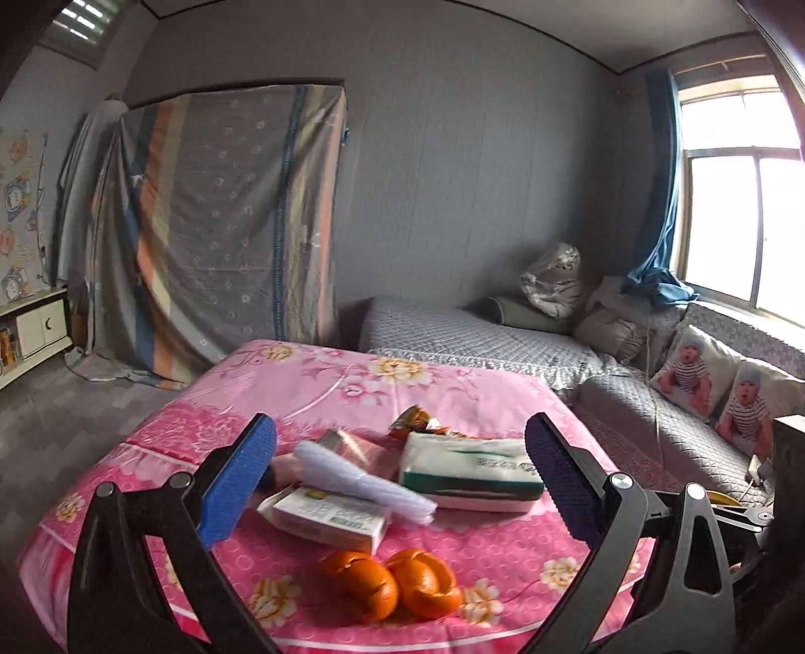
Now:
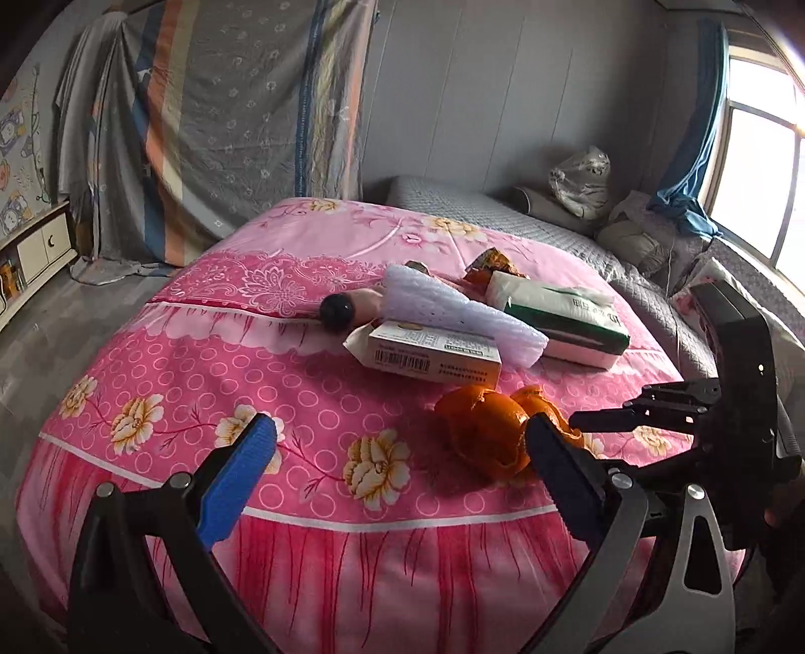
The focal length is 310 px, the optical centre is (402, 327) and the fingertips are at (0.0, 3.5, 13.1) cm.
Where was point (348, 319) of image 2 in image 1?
[272, 483]
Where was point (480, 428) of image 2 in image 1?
[348, 587]
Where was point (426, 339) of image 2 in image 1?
[320, 511]
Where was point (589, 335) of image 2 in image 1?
[497, 489]
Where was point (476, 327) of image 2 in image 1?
[369, 498]
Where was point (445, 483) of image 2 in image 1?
[322, 618]
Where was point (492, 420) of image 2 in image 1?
[353, 581]
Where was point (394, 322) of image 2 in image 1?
[305, 489]
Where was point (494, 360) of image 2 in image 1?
[368, 533]
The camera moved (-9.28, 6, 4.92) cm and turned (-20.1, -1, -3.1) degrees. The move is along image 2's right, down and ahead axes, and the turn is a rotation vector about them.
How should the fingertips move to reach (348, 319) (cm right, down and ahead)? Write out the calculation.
Same point in image 1: (272, 483)
Lens distortion: too large to triangulate
Depth by eye: about 26.8 cm
Right of the camera = (x - centre x) * depth / focal length = (348 - 402) * 26.8 / 310 = -4.7 cm
Down from the camera = (y - centre y) * depth / focal length = (319 - 327) * 26.8 / 310 = -0.7 cm
From the fingertips = (right, down, depth) - fingertips = (-4.7, -0.7, 26.8) - (0.0, 3.5, 13.1) = (-4.7, -4.2, 13.7) cm
Would closing now pinch that exact spot? no
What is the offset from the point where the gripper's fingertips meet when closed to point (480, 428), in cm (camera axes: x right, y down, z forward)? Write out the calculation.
Same point in image 1: (348, 587)
Lens distortion: too large to triangulate
Depth by eye: about 17.2 cm
Right of the camera: about 4.6 cm
Down from the camera: about 6.0 cm
From the fingertips = (right, down, depth) - fingertips = (4.6, 6.0, 17.2) - (0.0, 3.5, 13.1) = (4.6, 2.5, 4.1) cm
Would closing now pinch that exact spot? no
